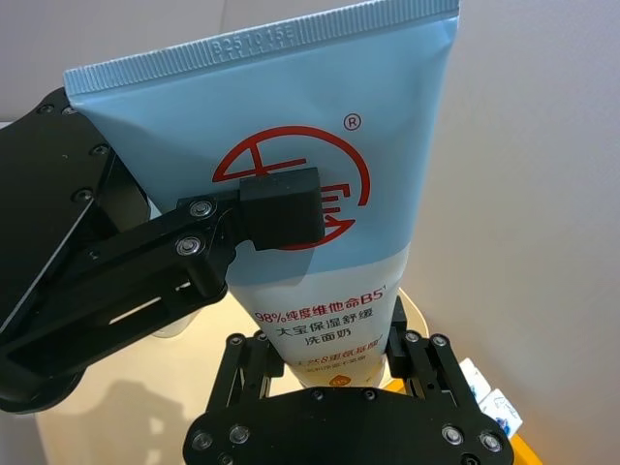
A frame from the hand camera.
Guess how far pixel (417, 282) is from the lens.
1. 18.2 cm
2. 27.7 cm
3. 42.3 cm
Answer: 3. 42.3 cm
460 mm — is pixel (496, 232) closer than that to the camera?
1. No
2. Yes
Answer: 2. Yes
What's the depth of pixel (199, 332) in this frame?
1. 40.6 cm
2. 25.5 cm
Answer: 1. 40.6 cm
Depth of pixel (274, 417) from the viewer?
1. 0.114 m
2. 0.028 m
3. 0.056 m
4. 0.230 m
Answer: 1. 0.114 m
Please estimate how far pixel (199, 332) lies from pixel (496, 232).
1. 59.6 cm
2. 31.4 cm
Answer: 2. 31.4 cm
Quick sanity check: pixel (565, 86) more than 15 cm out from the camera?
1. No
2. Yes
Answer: 2. Yes
